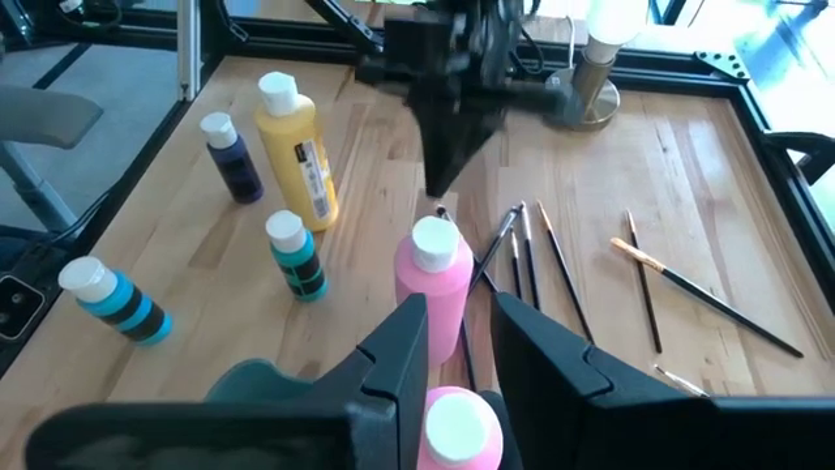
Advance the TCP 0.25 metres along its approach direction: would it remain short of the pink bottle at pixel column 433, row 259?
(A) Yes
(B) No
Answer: B
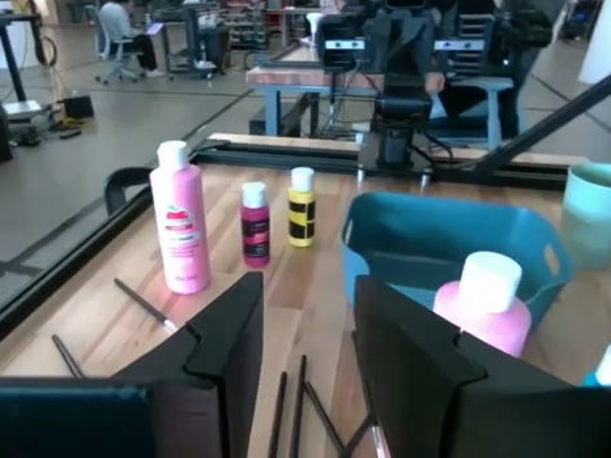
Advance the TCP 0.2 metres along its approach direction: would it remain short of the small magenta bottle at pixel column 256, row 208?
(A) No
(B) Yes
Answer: B
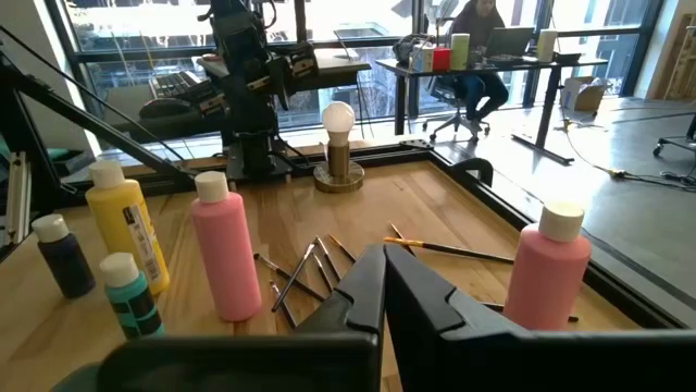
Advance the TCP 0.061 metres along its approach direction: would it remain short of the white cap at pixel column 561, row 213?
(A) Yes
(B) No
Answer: A
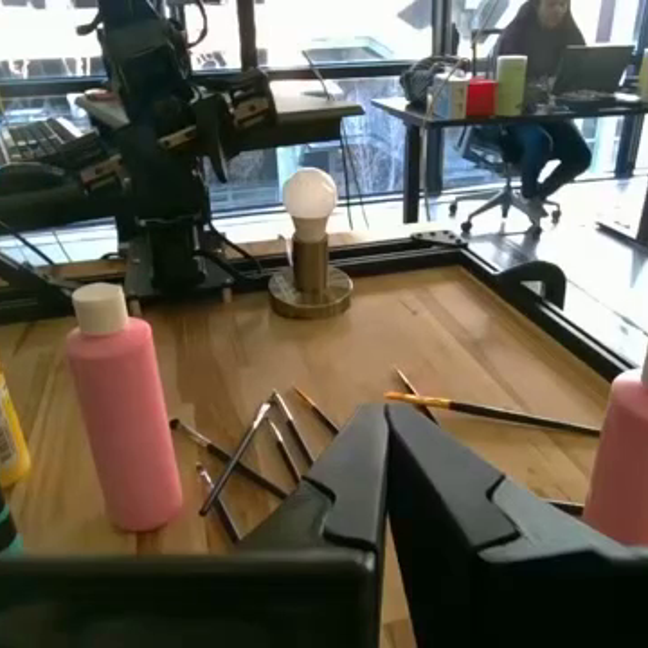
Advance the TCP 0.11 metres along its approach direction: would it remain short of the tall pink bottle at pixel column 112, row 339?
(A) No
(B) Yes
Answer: B
